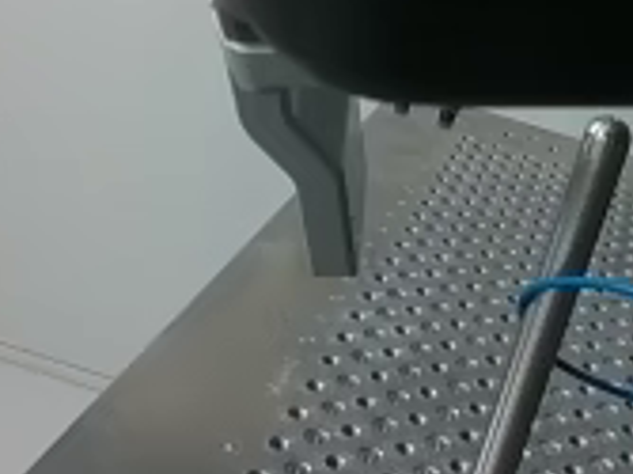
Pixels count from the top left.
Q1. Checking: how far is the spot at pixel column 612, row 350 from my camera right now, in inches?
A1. 20 in

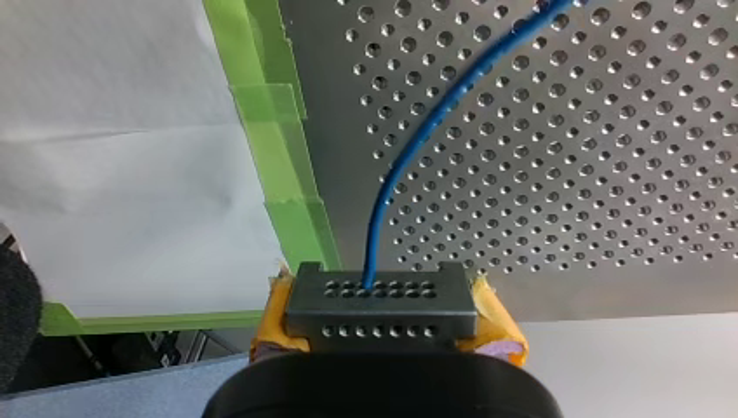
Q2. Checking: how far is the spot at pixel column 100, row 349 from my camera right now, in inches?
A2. 34 in

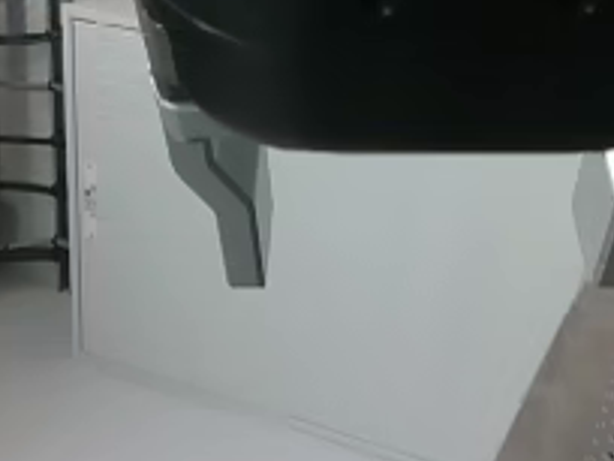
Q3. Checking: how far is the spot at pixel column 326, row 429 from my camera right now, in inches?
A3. 65 in

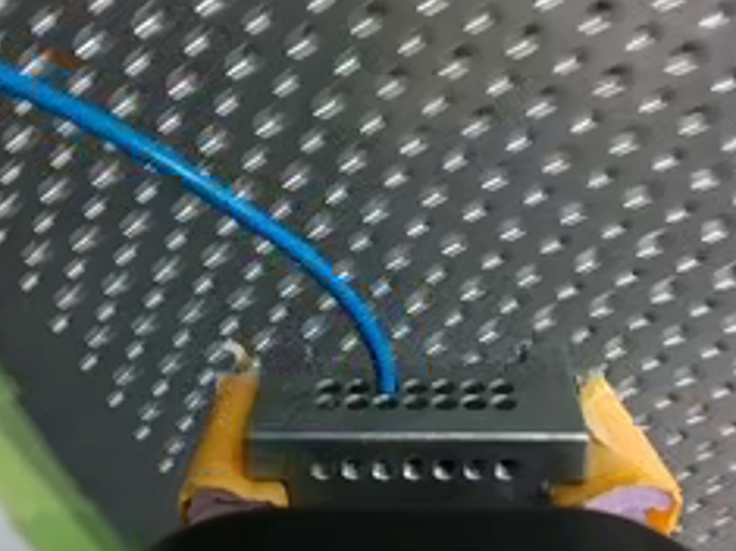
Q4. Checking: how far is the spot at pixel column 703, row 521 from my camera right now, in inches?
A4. 15 in

